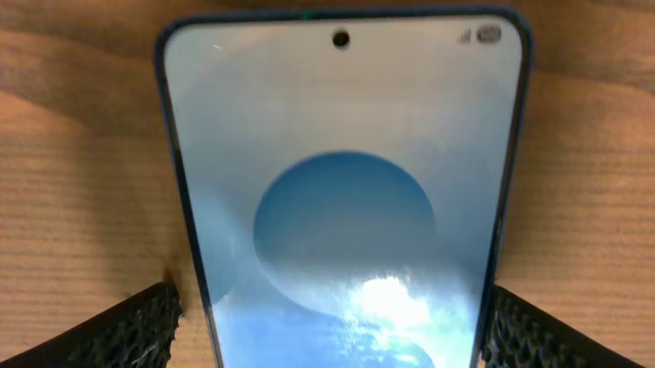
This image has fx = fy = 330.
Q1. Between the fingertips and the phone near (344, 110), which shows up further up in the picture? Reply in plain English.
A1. In the picture, the phone near (344, 110) appears further up.

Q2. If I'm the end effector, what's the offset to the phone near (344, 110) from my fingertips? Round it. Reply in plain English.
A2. The fingertips need to go 0 cm to the right, 5 cm up and 0 cm forward.

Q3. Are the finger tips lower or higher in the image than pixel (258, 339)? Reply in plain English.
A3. The finger tips are higher in the image.

